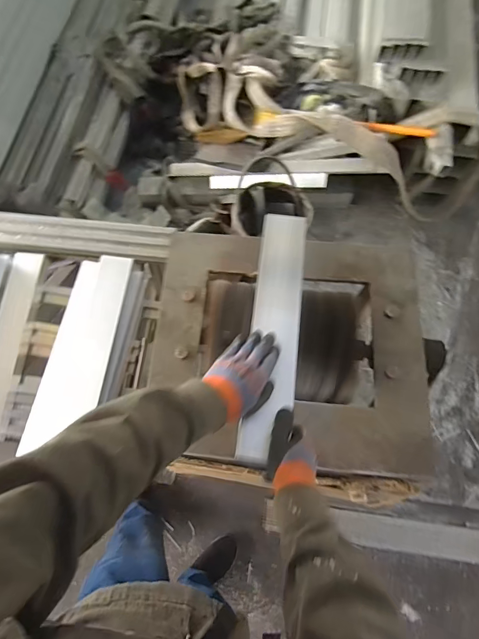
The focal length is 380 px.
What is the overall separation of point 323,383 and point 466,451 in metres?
1.083

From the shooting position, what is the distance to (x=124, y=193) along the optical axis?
1.797 m

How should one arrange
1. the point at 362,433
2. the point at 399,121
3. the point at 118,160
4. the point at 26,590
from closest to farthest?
the point at 26,590 < the point at 362,433 < the point at 399,121 < the point at 118,160

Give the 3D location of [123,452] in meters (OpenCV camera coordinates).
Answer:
(-0.123, 0.142, 0.379)

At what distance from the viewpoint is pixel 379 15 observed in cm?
170.3

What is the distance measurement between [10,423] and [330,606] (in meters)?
0.822

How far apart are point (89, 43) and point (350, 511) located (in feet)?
8.328

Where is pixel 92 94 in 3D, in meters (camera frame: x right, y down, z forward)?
(-0.747, -1.114, 1.964)

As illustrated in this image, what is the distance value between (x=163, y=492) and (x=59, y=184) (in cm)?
144.9

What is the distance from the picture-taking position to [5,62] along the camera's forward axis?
1.703m

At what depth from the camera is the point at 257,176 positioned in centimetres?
149.1

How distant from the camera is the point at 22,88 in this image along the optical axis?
1835 millimetres

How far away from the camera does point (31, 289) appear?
3.194ft

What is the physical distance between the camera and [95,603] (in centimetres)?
49.5

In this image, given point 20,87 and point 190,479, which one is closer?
point 190,479

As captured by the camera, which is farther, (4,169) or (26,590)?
(4,169)

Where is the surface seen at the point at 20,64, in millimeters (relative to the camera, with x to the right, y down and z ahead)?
(-1025, -1171, 1800)

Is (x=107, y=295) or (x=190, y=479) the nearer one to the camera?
(x=107, y=295)

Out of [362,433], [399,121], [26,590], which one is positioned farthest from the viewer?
[399,121]

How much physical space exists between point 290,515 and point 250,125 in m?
1.645

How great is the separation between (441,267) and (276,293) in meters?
1.330

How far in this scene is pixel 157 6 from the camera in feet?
7.245

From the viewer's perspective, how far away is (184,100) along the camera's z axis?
1882mm
